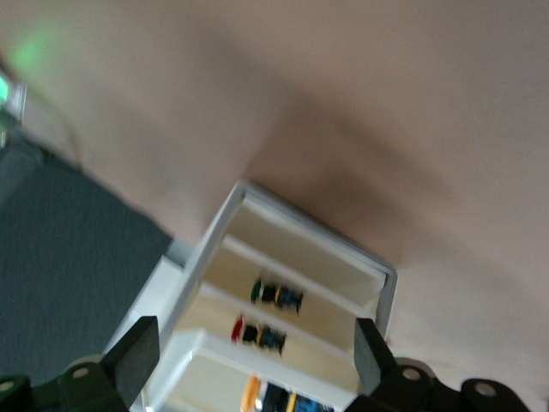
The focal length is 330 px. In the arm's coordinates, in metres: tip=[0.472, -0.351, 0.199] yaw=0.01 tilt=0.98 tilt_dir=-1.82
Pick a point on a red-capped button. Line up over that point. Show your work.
Red-capped button: at (257, 334)
Where the gripper would land: (357, 79)
Gap right in the picture ≈ -0.041 m
Gap up in the picture ≈ -0.324 m
Picture right, in the arm's axes = (cos(yaw), sin(yaw)) = (cos(0.01), sin(0.01)) = (1.000, 0.010)
Picture up, in the arm's axes = (-sin(yaw), cos(yaw)) = (-0.010, 1.000)
Move = gap right * picture right + gap up * picture up = -0.041 * (1.000, 0.010) + (-0.324) * (-0.010, 1.000) = (-0.038, -0.324) m
Goal = tip + move = (0.472, -0.351) + (-0.038, -0.324) = (0.434, -0.675) m
Distance to move = sqrt((-0.038)^2 + (-0.324)^2) = 0.326 m
Lined up before moving (within 0.02 m)? 0.326 >= 0.02, so no
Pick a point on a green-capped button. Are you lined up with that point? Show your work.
Green-capped button: at (276, 293)
Where the gripper would land: (357, 79)
Gap right in the picture ≈ -0.038 m
Gap up in the picture ≈ -0.329 m
Picture right, in the arm's axes = (cos(yaw), sin(yaw)) = (cos(0.01), sin(0.01)) = (1.000, 0.010)
Picture up, in the arm's axes = (-sin(yaw), cos(yaw)) = (-0.010, 1.000)
Move = gap right * picture right + gap up * picture up = -0.038 * (1.000, 0.010) + (-0.329) * (-0.010, 1.000) = (-0.035, -0.329) m
Goal = tip + move = (0.472, -0.351) + (-0.035, -0.329) = (0.437, -0.680) m
Distance to move = sqrt((-0.035)^2 + (-0.329)^2) = 0.331 m
Lined up (within 0.02 m)? 0.331 >= 0.02, so no
